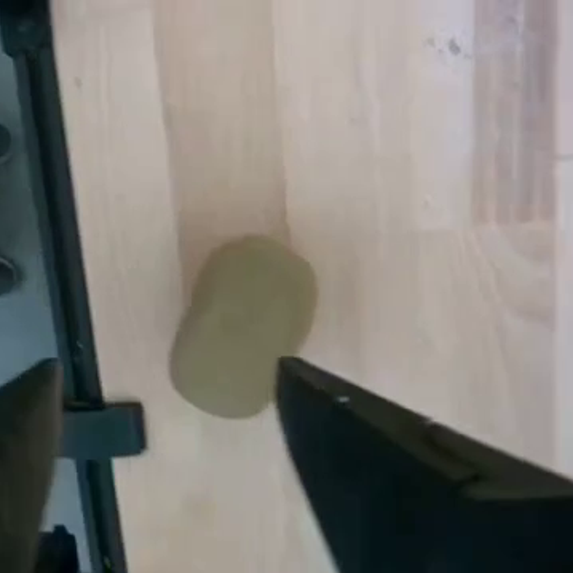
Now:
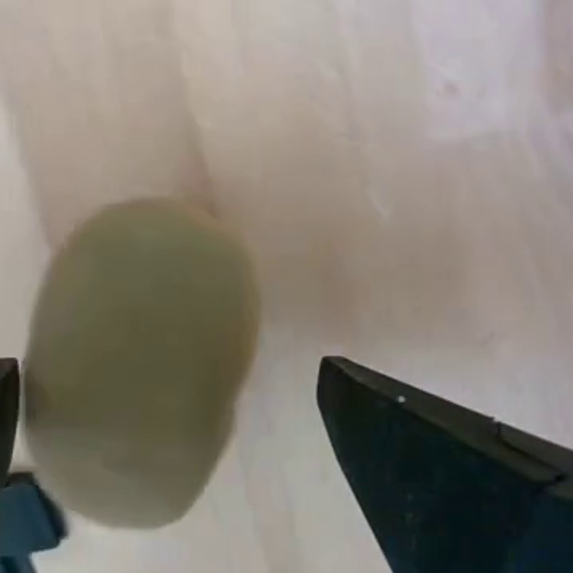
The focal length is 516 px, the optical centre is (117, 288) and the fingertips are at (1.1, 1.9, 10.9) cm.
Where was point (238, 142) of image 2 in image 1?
[308, 204]
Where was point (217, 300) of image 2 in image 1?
[291, 304]
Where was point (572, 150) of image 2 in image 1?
[480, 245]
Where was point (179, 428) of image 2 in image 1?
[259, 370]
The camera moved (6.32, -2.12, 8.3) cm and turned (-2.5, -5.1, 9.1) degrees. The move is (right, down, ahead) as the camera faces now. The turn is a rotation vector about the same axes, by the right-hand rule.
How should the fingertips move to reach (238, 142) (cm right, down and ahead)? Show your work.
Match in image 1: (308, 204)
Lens distortion: small
With the camera's turn undone = (308, 204) rotated by (2.5, 5.1, -9.1) degrees = (346, 143)
Disparity in x = 346 - 238 = 108 px
Pixels from centre = 346 - 117 = 229 px
Depth = (focal length * move right - pixels from centre * move ahead) / disparity = (516 * 6.32 - 229 * 8.3) / 108 = (3261.12 - 1900.7) / 108 = 1360.42 / 108 = 12.6 cm
Right of the camera = (x - centre x) * depth / focal length = (238 - 117) * 12.6 / 516 = 3.0 cm
Down from the camera = (y - centre y) * depth / focal length = (142 - 288) * 12.6 / 516 = -3.6 cm
From the fingertips = (right, down, depth) - fingertips = (3.0, -3.6, 12.6) - (1.1, 1.9, 10.9) = (1.9, -5.5, 1.7) cm
Between the fingers? no
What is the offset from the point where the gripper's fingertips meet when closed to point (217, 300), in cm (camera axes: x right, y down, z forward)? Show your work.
Match in image 1: (291, 304)
Lens distortion: small
With the camera's turn undone = (291, 304) rotated by (2.5, 5.1, -9.1) degrees = (342, 249)
Disparity in x = 342 - 217 = 125 px
Pixels from centre = 342 - 117 = 225 px
Depth = (focal length * move right - pixels from centre * move ahead) / disparity = (516 * 6.32 - 225 * 8.3) / 125 = (3261.12 - 1867.5) / 125 = 1393.62 / 125 = 11.1 cm
Right of the camera = (x - centre x) * depth / focal length = (217 - 117) * 11.1 / 516 = 2.2 cm
Down from the camera = (y - centre y) * depth / focal length = (300 - 288) * 11.1 / 516 = 0.3 cm
From the fingertips = (right, down, depth) - fingertips = (2.2, 0.3, 11.1) - (1.1, 1.9, 10.9) = (1.1, -1.6, 0.2) cm
Between the fingers? maybe
